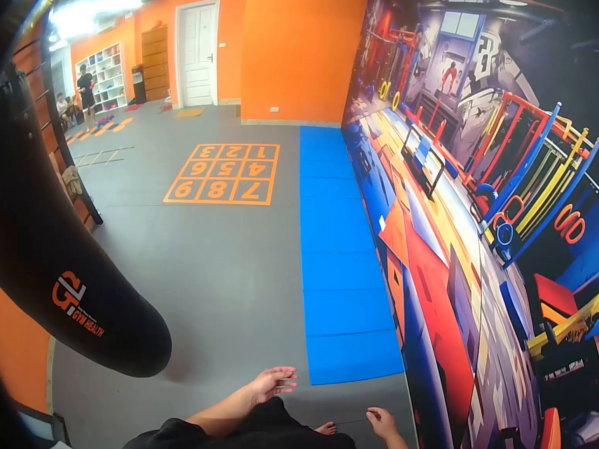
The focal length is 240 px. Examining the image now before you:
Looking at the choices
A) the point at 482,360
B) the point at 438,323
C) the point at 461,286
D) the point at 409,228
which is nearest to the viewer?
the point at 482,360

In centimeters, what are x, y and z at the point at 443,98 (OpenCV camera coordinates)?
(70.9, -65.6, 93.2)

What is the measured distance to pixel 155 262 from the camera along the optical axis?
1.643 m

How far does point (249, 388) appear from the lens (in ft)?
1.554

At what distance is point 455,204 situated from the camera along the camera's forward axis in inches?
36.01

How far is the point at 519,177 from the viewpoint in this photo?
1.735ft

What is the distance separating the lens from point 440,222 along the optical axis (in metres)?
1.027

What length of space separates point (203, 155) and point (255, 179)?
34.20 inches

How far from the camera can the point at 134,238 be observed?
5.596 ft

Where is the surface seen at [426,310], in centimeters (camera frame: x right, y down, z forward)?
(67.3, 47.0, 109.4)

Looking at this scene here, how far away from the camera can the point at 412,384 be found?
114.2 centimetres

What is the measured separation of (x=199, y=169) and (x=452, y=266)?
2646mm

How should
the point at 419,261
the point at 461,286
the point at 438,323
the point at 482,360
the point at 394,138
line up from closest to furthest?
the point at 482,360
the point at 461,286
the point at 438,323
the point at 419,261
the point at 394,138

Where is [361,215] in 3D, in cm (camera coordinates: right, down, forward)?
(56.3, -8.1, 213.7)

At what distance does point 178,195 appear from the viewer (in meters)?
2.226

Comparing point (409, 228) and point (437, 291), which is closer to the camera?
point (437, 291)

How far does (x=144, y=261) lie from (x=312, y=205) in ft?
5.201

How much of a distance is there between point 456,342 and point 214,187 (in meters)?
2.378

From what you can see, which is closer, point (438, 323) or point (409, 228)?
point (438, 323)

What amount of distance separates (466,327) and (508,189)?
1.959 ft

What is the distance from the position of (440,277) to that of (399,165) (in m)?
0.818

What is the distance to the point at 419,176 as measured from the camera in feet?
4.034
